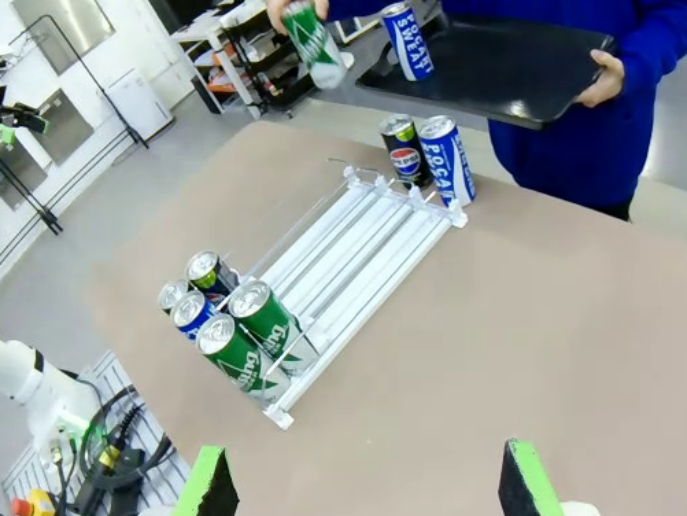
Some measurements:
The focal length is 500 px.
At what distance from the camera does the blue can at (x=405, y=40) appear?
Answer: Around 63.4 centimeters
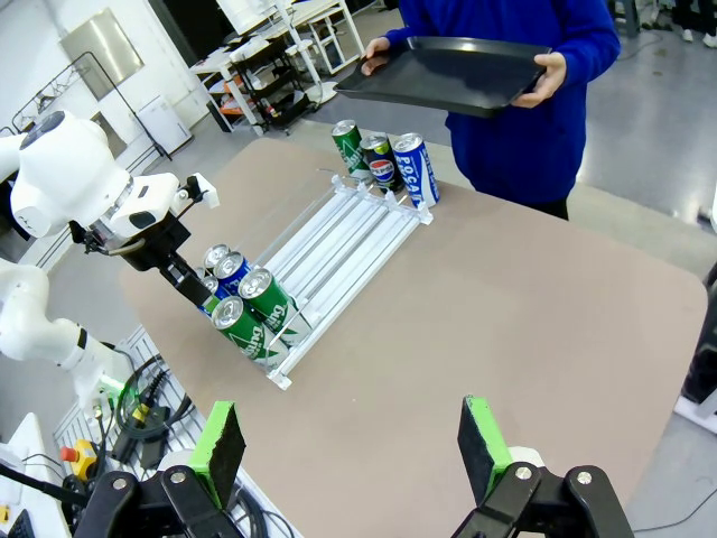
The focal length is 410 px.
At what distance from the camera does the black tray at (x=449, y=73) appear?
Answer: Around 62.3 centimeters
